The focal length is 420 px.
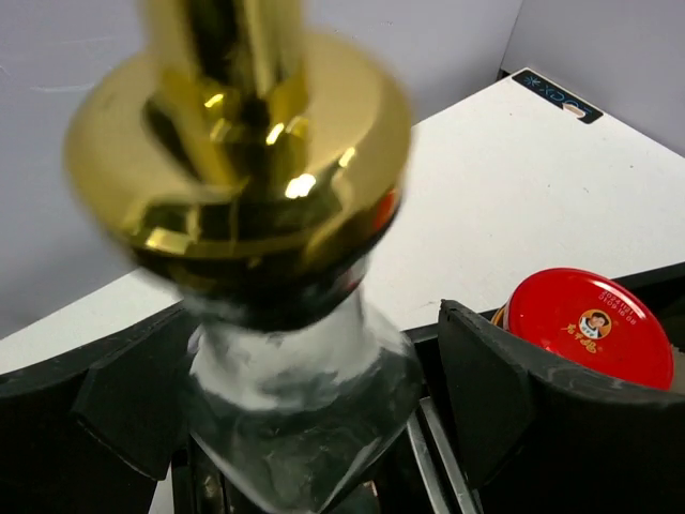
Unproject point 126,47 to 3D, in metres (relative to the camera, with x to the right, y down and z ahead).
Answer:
(-0.131, -0.135, 0.262)

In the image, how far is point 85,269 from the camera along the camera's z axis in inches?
13.74

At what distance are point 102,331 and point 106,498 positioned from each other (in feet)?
0.843

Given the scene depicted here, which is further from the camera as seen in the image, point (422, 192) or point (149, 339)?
point (422, 192)

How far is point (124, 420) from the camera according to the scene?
9.4cm

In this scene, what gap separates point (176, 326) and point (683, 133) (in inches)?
21.52

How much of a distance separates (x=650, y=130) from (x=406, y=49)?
28.9cm

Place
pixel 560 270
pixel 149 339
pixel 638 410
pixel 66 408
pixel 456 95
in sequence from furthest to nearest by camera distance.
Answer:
pixel 456 95, pixel 560 270, pixel 149 339, pixel 66 408, pixel 638 410

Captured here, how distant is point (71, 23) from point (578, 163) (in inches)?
17.68

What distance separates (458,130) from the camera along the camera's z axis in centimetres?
45.5

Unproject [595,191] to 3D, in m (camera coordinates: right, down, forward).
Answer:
(0.257, -0.069, 0.409)

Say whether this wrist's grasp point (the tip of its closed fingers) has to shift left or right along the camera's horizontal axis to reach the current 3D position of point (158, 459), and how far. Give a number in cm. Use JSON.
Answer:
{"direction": "left", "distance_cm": 4.2}

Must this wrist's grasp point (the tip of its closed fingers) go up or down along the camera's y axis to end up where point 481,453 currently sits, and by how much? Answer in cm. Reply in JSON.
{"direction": "down", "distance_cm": 3.1}

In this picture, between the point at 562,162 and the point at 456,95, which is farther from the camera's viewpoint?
the point at 456,95

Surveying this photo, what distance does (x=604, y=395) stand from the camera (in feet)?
0.214

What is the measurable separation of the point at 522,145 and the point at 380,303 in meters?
0.254

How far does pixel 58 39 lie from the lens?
0.238 m

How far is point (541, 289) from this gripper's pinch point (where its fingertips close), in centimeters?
10.0

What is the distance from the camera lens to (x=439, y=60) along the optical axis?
0.472 meters

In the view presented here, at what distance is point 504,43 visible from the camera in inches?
20.99

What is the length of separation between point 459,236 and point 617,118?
280 mm

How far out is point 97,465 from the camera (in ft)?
0.275

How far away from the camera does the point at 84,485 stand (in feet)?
0.262

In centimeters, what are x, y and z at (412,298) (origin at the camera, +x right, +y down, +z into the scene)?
(6.2, 2.9, 33.5)

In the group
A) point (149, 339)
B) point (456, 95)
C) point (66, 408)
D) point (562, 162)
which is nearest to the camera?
point (66, 408)

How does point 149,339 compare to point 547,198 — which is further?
point 547,198

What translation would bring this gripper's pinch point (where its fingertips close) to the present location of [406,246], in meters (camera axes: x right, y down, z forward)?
(0.067, -0.029, 0.214)
